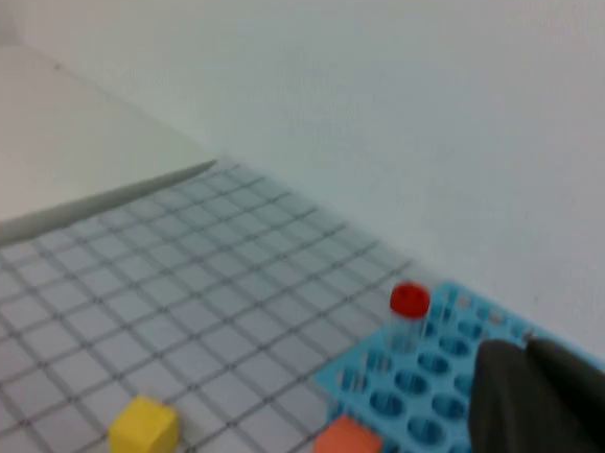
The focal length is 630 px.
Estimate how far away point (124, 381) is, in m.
0.502
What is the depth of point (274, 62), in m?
0.723
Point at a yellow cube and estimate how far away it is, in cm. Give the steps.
Pixel: (146, 427)
Endpoints: (112, 424), (178, 424)
Apparent size = 178 - 112 = 66 px
True size ~ 4.5 cm
Distance from the camera = focal length * true size / apparent size = 630 * 4.5 / 66 = 43.0 cm
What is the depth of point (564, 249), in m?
0.532
